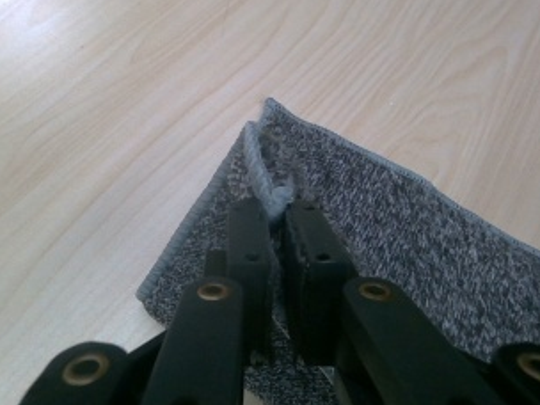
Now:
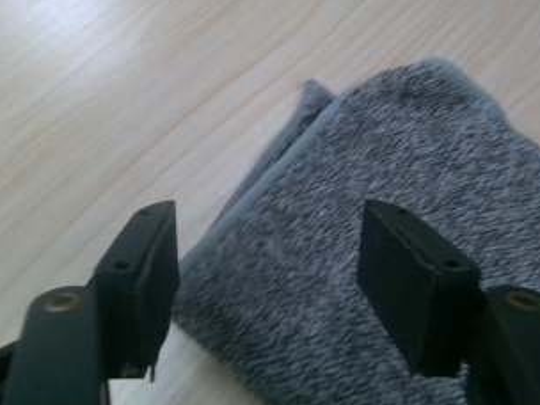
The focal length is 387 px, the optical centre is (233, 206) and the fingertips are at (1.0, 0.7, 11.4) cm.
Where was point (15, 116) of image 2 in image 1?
[28, 122]
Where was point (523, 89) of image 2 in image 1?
[421, 106]
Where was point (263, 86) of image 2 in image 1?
[233, 100]
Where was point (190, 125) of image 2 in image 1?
[176, 131]
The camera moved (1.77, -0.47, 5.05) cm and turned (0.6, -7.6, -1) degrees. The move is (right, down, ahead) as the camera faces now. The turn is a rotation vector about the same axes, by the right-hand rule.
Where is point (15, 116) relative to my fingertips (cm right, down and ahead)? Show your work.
Match in image 1: (28, 122)
Lens distortion: small
Without the rotation = (28, 122) rotated by (-0.6, 7.6, 1) degrees = (91, 128)
Disparity in x = 91 - 15 = 76 px
Pixels from centre = 91 - 233 = -142 px
Depth = (focal length · move right - pixels from centre · move ahead) / disparity = (387 · 1.77 - (-142) · 5.05) / 76 = (684.99 - (-717.1)) / 76 = 1402.09 / 76 = 18.4 cm
Right of the camera = (x - centre x) · depth / focal length = (15 - 233) · 18.4 / 387 = -10.4 cm
Down from the camera = (y - centre y) · depth / focal length = (116 - 206) · 18.4 / 387 = -4.3 cm
Offset = (right, down, depth) - fingertips = (-10.4, -4.3, 18.4) - (1.0, 0.7, 11.4) = (-11.4, -5.0, 7.0) cm
Between the fingers? no
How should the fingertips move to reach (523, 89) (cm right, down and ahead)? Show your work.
Match in image 1: (421, 106)
Lens distortion: small
Without the rotation = (421, 106) rotated by (-0.6, 7.6, 1) degrees = (490, 107)
Disparity in x = 490 - 523 = -33 px
Pixels from centre = 490 - 233 = 257 px
Depth = (focal length · move right - pixels from centre · move ahead) / disparity = (387 · 1.77 - 257 · 5.05) / (-33) = (684.99 - 1297.85) / (-33) = -612.86 / (-33) = 18.6 cm
Right of the camera ≈ 14.1 cm
Down from the camera ≈ -5.7 cm
Offset = (right, down, depth) - fingertips = (14.1, -5.7, 18.6) - (1.0, 0.7, 11.4) = (13.1, -6.4, 7.2) cm
Between the fingers? no
